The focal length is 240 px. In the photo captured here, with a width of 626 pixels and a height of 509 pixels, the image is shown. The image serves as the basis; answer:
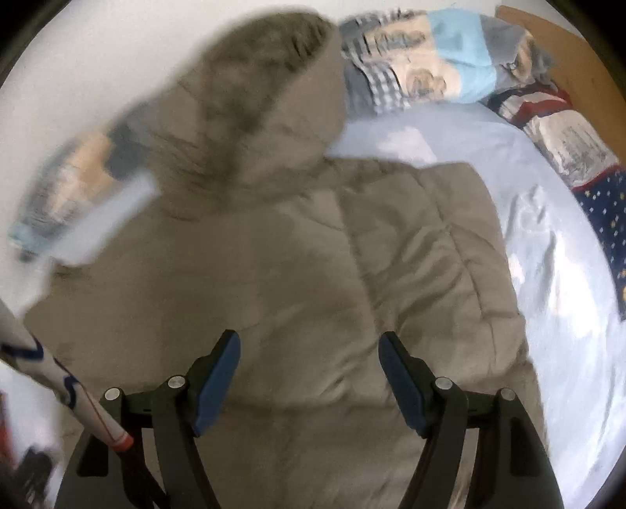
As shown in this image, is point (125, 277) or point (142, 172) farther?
point (142, 172)

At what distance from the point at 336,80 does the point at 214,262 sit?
0.269 meters

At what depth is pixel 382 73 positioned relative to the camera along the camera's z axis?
30.5 cm

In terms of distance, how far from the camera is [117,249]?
0.229 m

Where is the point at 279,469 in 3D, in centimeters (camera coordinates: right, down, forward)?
(-2.0, 13.3, 12.2)

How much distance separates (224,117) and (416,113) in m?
0.342

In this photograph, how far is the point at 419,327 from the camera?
14.0 centimetres

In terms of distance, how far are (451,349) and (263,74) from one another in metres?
0.404

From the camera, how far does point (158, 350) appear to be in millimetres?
149

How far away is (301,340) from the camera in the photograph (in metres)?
0.157

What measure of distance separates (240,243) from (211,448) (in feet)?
0.566

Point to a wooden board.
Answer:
(563,51)

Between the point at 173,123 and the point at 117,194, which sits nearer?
the point at 173,123

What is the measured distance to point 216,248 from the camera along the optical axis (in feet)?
0.673

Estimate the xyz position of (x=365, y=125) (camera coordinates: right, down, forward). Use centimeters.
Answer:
(9.7, -25.3, 35.7)

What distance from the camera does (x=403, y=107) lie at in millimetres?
355

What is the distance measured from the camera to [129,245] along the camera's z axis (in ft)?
0.765

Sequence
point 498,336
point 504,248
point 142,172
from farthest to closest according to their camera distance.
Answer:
point 142,172, point 504,248, point 498,336
